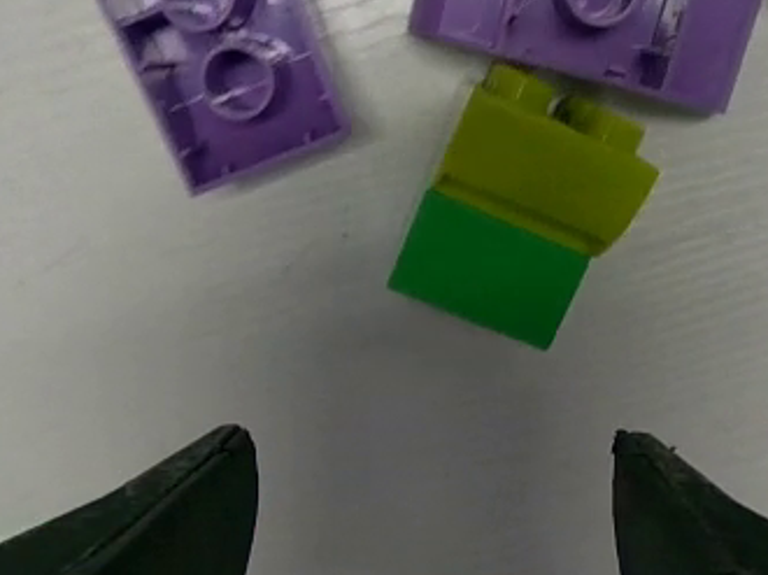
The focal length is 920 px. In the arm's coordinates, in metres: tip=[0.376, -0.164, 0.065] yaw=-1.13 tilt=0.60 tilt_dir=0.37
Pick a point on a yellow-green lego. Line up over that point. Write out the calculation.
Yellow-green lego: at (541, 159)
Spot straight below the gripper: (431, 358)
Offset right in the image ≈ 0.018 m
Offset up in the image ≈ 0.047 m
Image right, in the arm's axes = (cos(yaw), sin(yaw)) = (cos(-1.13), sin(-1.13)) = (0.427, -0.904)
Image up, in the arm's axes = (-sin(yaw), cos(yaw)) = (0.904, 0.427)
Move = offset right × image right + offset up × image up = 0.018 × (0.427, -0.904) + 0.047 × (0.904, 0.427) = (0.050, 0.004) m
Goal = tip + move = (0.376, -0.164) + (0.050, 0.004) = (0.426, -0.160) m
Length of the move = √(0.050² + 0.004²) = 0.050 m
Lined up before moving (within 0.02 m)? 0.050 ≥ 0.02, so no
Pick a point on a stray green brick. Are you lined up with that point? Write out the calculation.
Stray green brick: at (468, 264)
Spot straight below the gripper: (431, 358)
Offset right in the image ≈ 0.007 m
Offset up in the image ≈ 0.027 m
Image right, in the arm's axes = (cos(yaw), sin(yaw)) = (cos(-1.13), sin(-1.13)) = (0.427, -0.904)
Image up, in the arm's axes = (-sin(yaw), cos(yaw)) = (0.904, 0.427)
Move = offset right × image right + offset up × image up = 0.007 × (0.427, -0.904) + 0.027 × (0.904, 0.427) = (0.027, 0.005) m
Goal = tip + move = (0.376, -0.164) + (0.027, 0.005) = (0.403, -0.159) m
Length of the move = √(0.027² + 0.005²) = 0.027 m
Lined up (within 0.02 m)? 0.027 ≥ 0.02, so no
